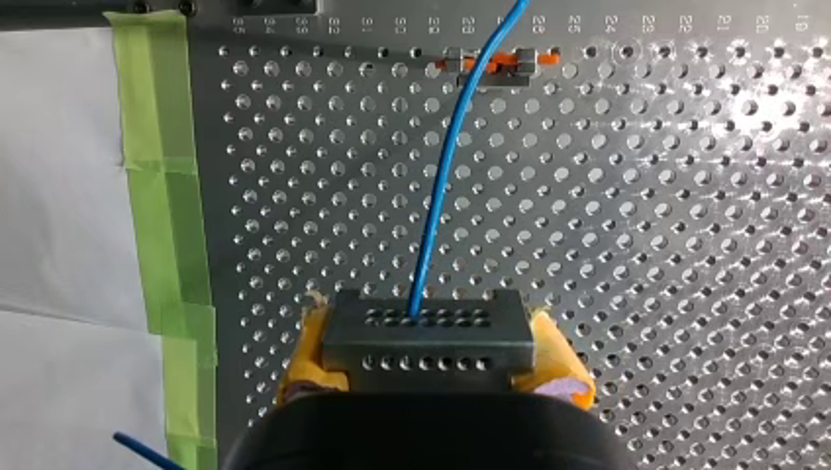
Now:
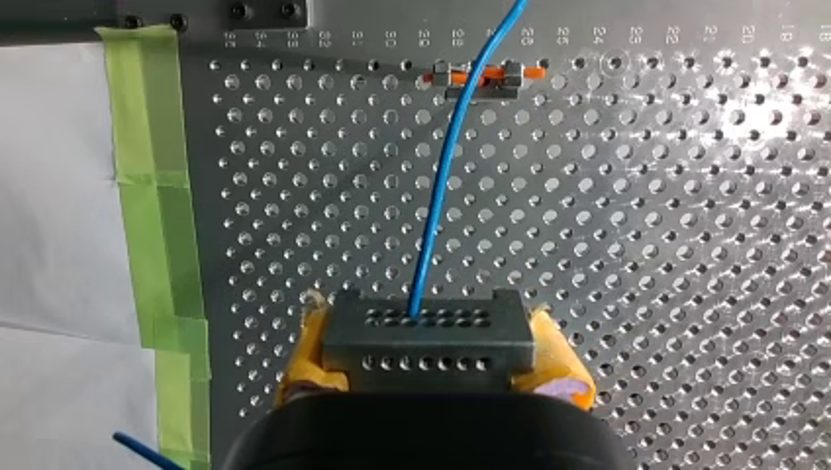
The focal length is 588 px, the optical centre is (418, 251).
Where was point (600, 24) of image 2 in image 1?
[612, 13]
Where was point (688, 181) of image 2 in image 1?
[699, 171]
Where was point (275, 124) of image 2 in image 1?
[283, 111]
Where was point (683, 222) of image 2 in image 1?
[692, 213]
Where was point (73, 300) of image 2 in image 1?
[81, 286]
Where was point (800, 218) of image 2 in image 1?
[811, 210]
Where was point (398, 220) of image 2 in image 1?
[406, 208]
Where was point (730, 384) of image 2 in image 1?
[737, 377]
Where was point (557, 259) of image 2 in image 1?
[565, 249]
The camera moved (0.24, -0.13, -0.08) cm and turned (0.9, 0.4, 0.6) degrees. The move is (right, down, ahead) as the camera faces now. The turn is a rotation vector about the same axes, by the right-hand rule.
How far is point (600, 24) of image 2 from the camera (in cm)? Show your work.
In image 1: (612, 13)
Lens distortion: small
Without the rotation = (612, 13) rotated by (-0.9, -0.4, -0.6) degrees = (604, 22)
Disparity in x = 604 - 600 = 4 px, too small to triangulate
Depth ≈ 33.4 cm
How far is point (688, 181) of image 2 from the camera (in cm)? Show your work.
In image 1: (699, 171)
Lens distortion: small
Without the rotation = (699, 171) rotated by (-0.9, -0.4, -0.6) degrees = (693, 178)
Disparity in x = 693 - 688 = 5 px, too small to triangulate
Depth ≈ 35.0 cm
